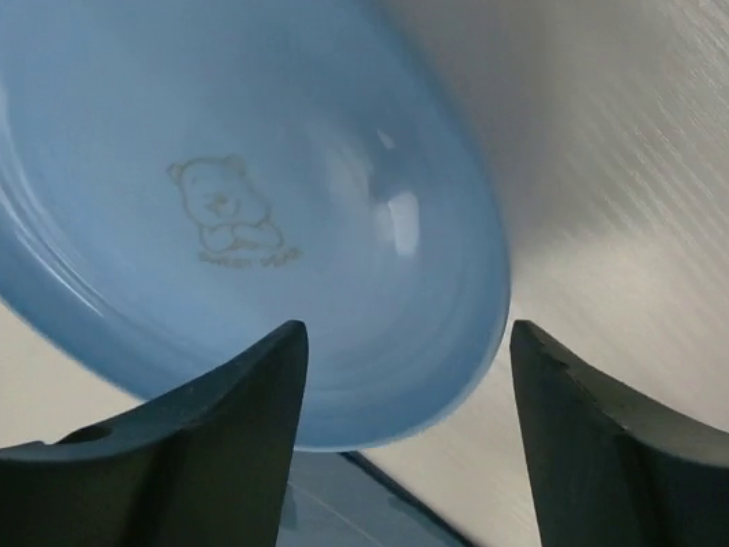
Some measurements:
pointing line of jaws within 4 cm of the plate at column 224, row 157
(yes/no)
no

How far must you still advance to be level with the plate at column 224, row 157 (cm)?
5.8

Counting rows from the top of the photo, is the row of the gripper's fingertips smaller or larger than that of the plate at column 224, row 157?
larger

